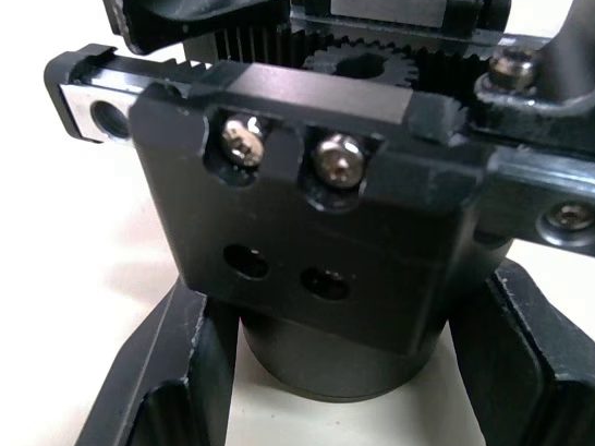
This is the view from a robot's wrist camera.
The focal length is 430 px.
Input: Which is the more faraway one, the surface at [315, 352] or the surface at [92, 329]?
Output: The surface at [92, 329]
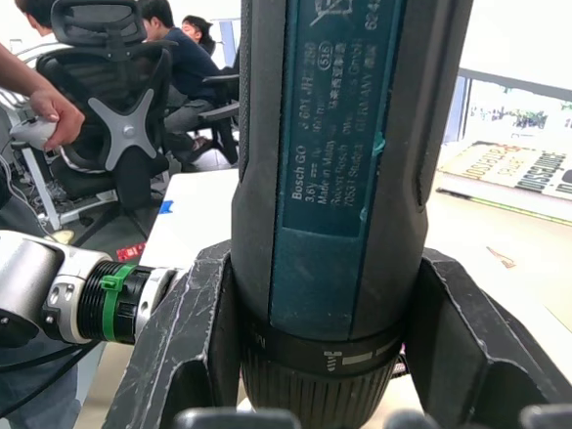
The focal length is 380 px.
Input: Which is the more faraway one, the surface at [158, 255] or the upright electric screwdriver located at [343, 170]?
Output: The surface at [158, 255]
